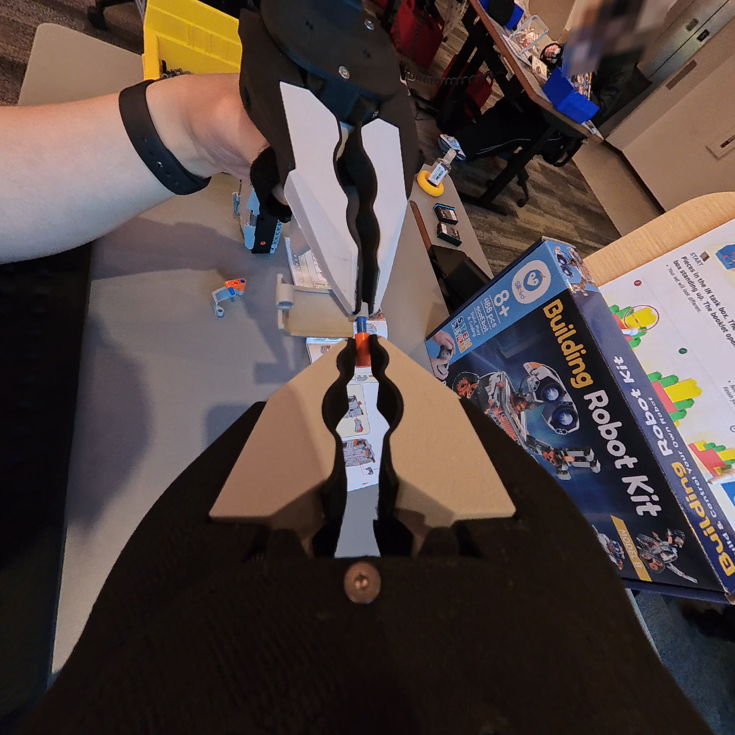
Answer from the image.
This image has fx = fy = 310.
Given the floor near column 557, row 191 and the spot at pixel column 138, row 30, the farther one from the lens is the floor near column 557, row 191.
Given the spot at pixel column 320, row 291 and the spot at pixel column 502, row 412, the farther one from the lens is the spot at pixel column 502, row 412.
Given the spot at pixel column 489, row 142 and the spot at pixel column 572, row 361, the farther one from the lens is the spot at pixel column 489, row 142.
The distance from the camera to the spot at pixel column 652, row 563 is 242 millimeters.
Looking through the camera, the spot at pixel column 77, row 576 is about 232 millimeters away.
